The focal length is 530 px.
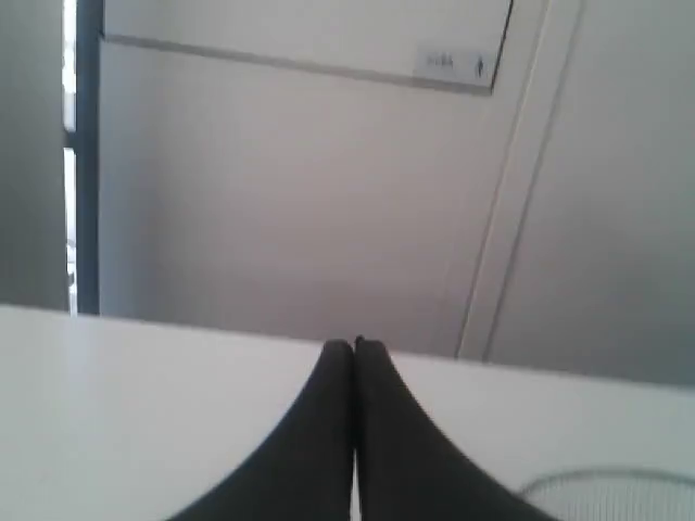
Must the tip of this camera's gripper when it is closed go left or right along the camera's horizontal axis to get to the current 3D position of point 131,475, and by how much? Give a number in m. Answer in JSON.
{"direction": "left", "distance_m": 0.192}

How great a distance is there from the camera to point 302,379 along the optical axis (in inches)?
26.13

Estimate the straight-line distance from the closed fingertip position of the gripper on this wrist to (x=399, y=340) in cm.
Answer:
95.0

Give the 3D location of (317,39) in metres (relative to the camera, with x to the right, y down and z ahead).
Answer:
(-0.046, -0.322, 0.877)

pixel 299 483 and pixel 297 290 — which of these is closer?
pixel 299 483

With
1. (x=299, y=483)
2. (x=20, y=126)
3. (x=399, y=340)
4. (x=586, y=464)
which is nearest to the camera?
(x=299, y=483)

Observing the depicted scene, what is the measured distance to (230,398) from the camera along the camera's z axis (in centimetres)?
60.7

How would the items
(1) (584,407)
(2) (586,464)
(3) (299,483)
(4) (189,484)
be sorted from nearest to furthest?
(3) (299,483), (4) (189,484), (2) (586,464), (1) (584,407)

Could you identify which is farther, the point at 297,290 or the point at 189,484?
the point at 297,290

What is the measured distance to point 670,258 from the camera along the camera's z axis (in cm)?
97.6

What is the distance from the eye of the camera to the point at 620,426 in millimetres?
618

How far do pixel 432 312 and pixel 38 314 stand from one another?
0.66 m

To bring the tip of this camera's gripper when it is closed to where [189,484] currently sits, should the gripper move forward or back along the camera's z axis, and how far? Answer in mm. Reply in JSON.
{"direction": "forward", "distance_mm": 361}

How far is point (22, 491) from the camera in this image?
0.45m

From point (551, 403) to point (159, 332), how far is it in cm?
52.1

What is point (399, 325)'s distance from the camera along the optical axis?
1.04 m

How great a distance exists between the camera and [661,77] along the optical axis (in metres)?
0.88

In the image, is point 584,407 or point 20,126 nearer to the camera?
point 584,407

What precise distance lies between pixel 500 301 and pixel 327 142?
44.1 cm

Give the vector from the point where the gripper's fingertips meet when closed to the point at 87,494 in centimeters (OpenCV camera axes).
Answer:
(-22.0, 18.7, 33.8)

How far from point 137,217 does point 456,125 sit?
23.39 inches

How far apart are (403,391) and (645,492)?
1.790 feet

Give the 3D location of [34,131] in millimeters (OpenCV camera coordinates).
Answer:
(-520, -175, 902)

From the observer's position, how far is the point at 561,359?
41.56 inches

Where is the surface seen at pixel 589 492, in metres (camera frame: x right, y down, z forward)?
(0.229, 0.240, 0.508)

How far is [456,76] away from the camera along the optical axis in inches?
34.82

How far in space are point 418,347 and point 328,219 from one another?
12.39 inches
